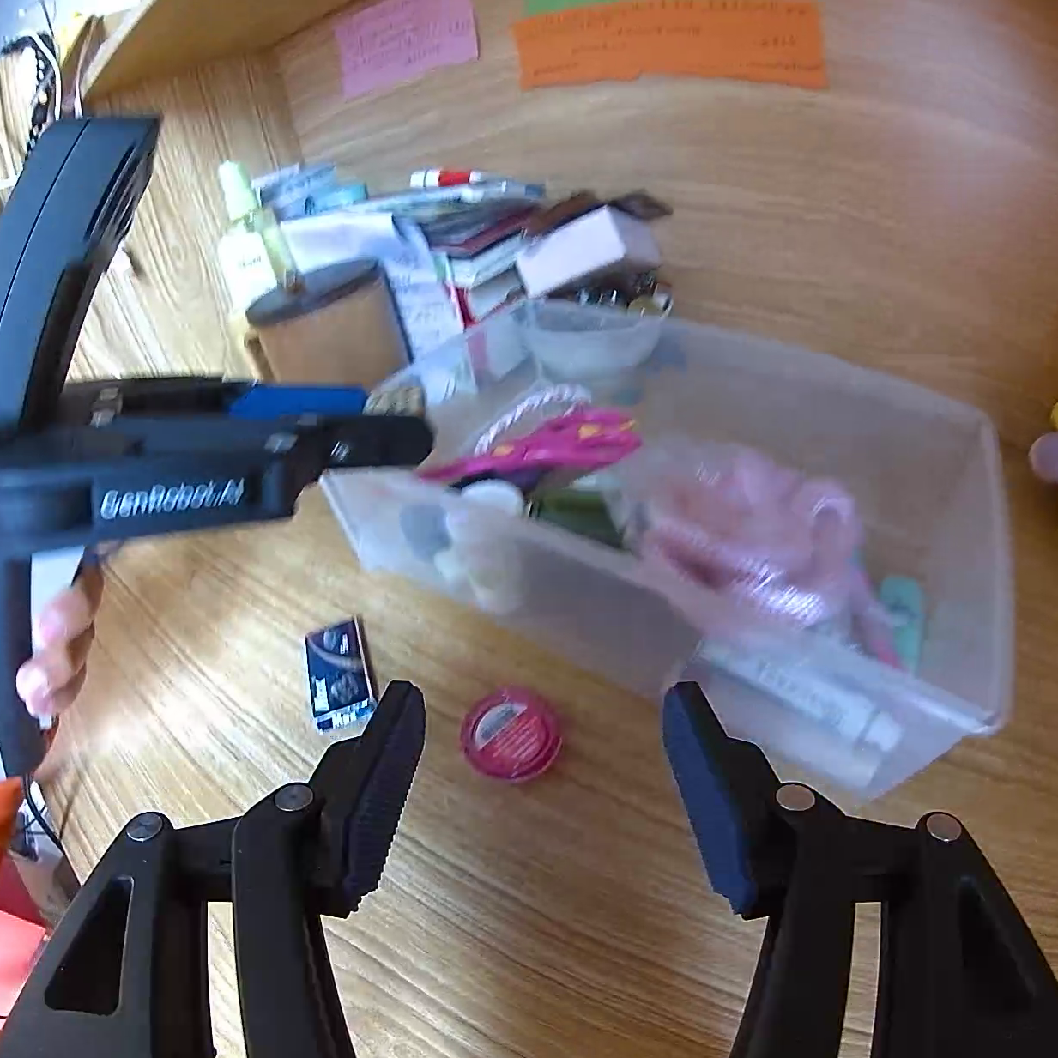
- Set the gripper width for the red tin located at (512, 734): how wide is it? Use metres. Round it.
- 0.04 metres
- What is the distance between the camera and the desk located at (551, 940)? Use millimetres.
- 136 millimetres
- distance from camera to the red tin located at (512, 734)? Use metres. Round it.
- 0.18 metres
